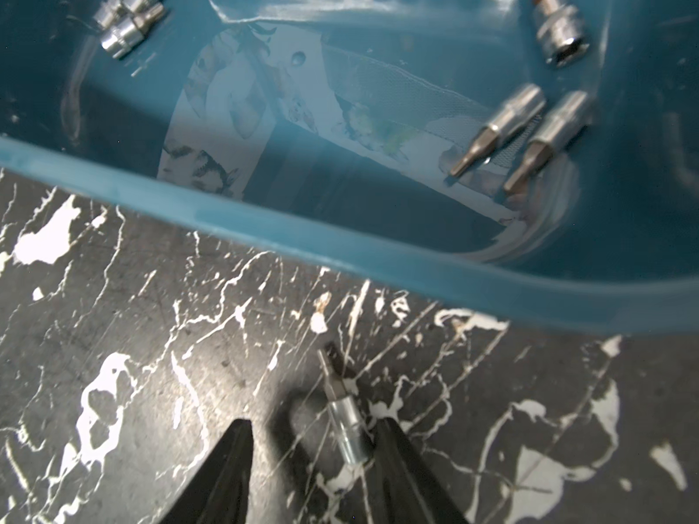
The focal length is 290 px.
Question: If I'm looking through this camera, how far away is the spot at (426, 346)?
Answer: Approx. 10.5 cm.

Question: Give the depth of the spot at (459, 241) relative to the camera.
Answer: Approx. 10.5 cm.

Question: Estimate the camera's range to the spot at (443, 91).
Answer: Approx. 11.4 cm.

Question: How far away does the spot at (216, 339) sit from the point where this was shot?
Answer: Approx. 11.1 cm.

Question: How far away does the spot at (402, 156) sit from the point where this was shot?
Answer: Approx. 11.2 cm.

